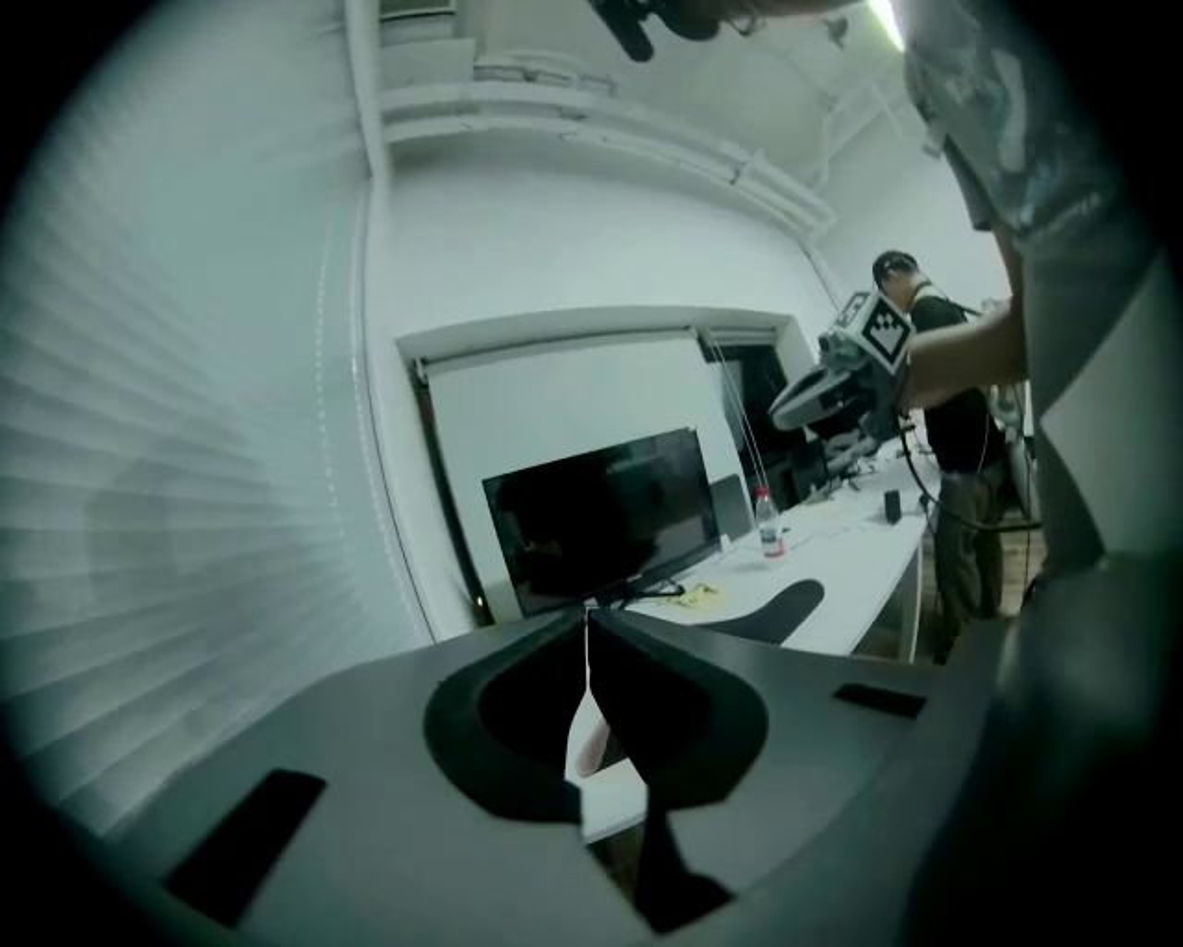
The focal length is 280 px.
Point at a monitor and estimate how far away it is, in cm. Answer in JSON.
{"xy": [621, 518], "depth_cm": 72.8}
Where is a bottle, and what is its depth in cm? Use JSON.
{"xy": [766, 511], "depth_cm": 70.6}
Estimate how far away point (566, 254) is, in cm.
99.5
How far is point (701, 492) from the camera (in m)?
0.80
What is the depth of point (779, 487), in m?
1.46
